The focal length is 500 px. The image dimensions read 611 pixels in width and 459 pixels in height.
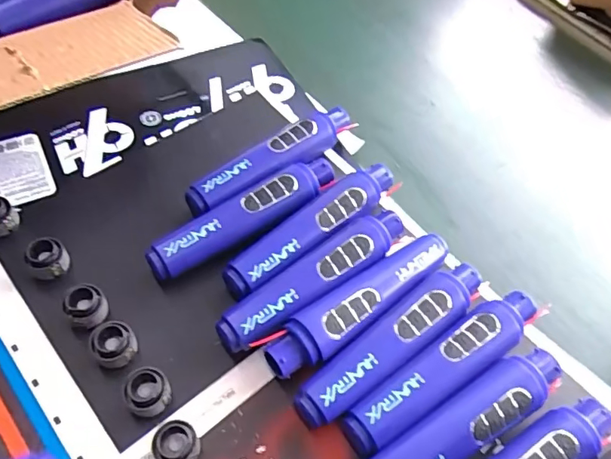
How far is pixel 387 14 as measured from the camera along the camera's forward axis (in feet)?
3.876

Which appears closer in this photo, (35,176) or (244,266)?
(244,266)

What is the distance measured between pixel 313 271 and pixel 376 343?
73 mm

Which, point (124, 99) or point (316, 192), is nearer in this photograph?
point (316, 192)

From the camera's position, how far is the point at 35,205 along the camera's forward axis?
0.440m

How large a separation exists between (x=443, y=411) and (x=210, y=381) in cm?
16.4

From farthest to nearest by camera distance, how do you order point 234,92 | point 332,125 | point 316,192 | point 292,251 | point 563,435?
point 234,92 > point 332,125 > point 316,192 > point 292,251 > point 563,435

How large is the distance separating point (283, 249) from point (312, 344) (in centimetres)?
7.8

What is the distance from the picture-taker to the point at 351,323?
36.9cm

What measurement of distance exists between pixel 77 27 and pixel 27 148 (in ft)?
0.395

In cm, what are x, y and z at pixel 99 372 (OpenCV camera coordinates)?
(-14.7, 10.2, 36.1)

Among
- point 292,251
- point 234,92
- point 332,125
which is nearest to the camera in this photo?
point 292,251

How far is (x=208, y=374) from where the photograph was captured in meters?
0.369

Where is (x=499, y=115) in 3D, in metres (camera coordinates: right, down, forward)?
(0.225, -0.132, 0.583)

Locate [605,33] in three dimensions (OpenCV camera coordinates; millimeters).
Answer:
(394, -257, 662)

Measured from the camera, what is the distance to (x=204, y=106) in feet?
1.775

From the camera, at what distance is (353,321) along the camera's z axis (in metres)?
0.370

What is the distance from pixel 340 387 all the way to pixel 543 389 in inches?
5.67

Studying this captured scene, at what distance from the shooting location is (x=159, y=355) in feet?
1.239

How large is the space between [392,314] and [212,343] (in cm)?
13.8

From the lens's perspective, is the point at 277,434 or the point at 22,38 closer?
the point at 277,434

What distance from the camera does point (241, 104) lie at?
0.533 metres

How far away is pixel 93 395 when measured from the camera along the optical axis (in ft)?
1.163
